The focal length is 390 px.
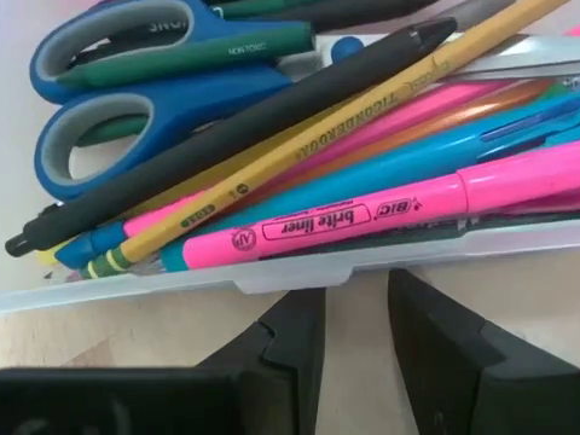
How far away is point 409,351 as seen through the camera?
8.8cm

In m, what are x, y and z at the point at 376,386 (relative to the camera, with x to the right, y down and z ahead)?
(0.022, 0.044, 0.099)

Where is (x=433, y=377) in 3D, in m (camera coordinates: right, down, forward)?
(0.028, 0.031, 0.074)

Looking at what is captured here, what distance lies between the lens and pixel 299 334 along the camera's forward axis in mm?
70

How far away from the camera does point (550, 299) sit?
10.2cm

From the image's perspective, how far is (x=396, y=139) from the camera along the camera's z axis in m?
0.114

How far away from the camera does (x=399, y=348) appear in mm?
94

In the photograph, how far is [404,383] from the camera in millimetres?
98

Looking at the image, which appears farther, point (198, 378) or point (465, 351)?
point (465, 351)

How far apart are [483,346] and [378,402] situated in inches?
1.75

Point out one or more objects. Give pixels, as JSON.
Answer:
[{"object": "yellow pencil", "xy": [332, 121]}, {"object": "pink highlighter", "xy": [418, 207]}, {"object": "dark pen", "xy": [236, 133]}]

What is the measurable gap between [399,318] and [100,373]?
7.3 centimetres

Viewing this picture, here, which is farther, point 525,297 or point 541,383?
point 525,297

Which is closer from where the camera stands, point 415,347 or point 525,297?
point 415,347

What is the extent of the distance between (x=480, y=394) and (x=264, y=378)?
0.036 m

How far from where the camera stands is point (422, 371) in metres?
0.079

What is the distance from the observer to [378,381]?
0.327ft

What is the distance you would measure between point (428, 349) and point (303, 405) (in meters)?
0.027
